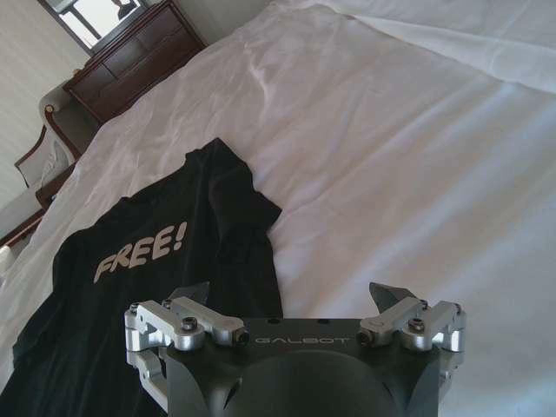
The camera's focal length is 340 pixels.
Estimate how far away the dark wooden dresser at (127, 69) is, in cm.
280.2
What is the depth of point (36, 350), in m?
0.474
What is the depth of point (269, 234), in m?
0.388
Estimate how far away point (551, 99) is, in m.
0.274
